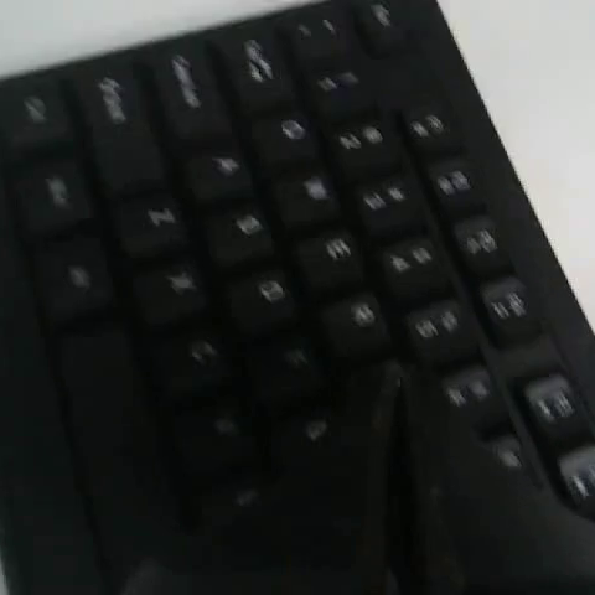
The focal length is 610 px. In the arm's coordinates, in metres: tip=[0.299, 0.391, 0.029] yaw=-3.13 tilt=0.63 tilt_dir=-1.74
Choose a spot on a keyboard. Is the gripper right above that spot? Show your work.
Keyboard: at (257, 210)
Spot straight below the gripper: (382, 442)
Gap right in the image ≈ -0.032 m
Gap up in the image ≈ 0.055 m
Image right, in the arm's axes = (cos(yaw), sin(yaw)) = (cos(-3.13), sin(-3.13)) = (-1.000, -0.012)
Image up, in the arm's axes = (-sin(yaw), cos(yaw)) = (0.012, -1.000)
Move = gap right × image right + gap up × image up = -0.032 × (-1.000, -0.012) + 0.055 × (0.012, -1.000) = (0.033, -0.055) m
Target = tip + move = (0.299, 0.391) + (0.033, -0.055) = (0.332, 0.336) m
Length of the move = √(0.033² + (-0.055)²) = 0.064 m
Lined up (within 0.02 m)? 0.064 ≥ 0.02, so no
